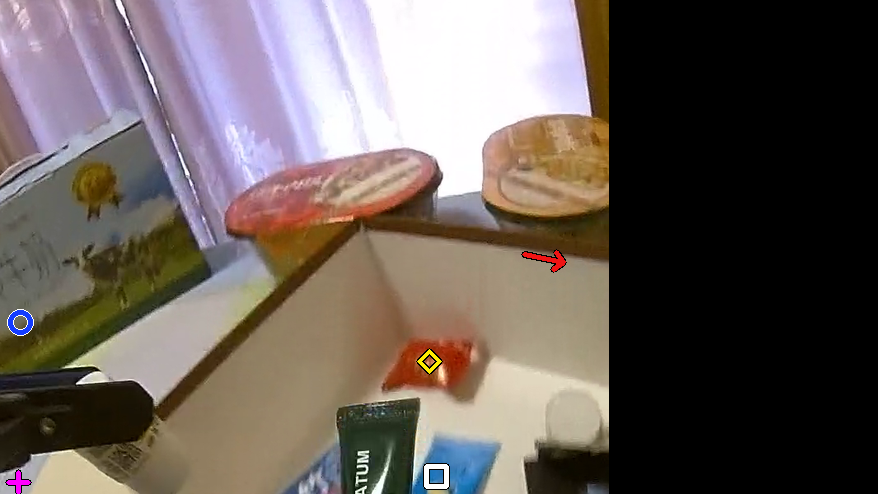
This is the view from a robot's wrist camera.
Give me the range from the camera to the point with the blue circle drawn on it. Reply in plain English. In this image, the depth of the point with the blue circle drawn on it is roughly 61.7 centimeters.
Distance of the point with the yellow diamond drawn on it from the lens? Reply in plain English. The point with the yellow diamond drawn on it has a depth from the camera of 42.4 centimeters.
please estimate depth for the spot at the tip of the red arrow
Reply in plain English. From where the picture was taken, the spot at the tip of the red arrow is about 34.4 centimeters away.
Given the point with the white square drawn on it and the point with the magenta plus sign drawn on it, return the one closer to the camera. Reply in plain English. Between the point with the white square drawn on it and the point with the magenta plus sign drawn on it, the lens is nearest to the point with the white square drawn on it.
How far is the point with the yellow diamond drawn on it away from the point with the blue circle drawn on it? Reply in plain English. The point with the yellow diamond drawn on it and the point with the blue circle drawn on it sit about 44.0 centimeters from each other.
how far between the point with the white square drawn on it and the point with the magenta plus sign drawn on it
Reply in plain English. Measured in 3D, the distance from the point with the white square drawn on it to the point with the magenta plus sign drawn on it is 40.2 centimeters.
